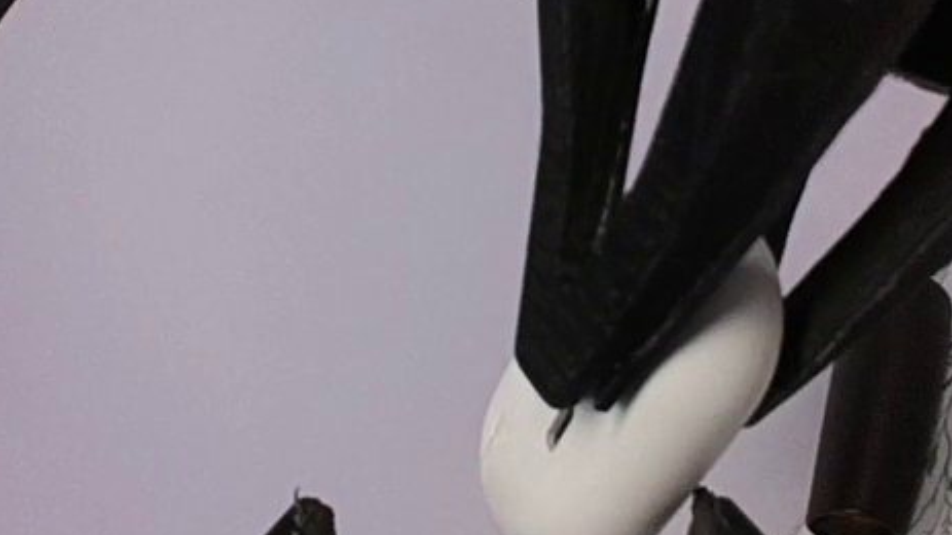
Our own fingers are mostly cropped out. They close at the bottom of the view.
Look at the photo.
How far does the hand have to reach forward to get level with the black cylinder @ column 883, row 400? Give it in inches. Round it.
It's 10 inches.

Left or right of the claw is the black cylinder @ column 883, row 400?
Right!

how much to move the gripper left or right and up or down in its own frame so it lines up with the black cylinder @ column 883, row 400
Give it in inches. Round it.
Shift 10 inches right and 10 inches down.

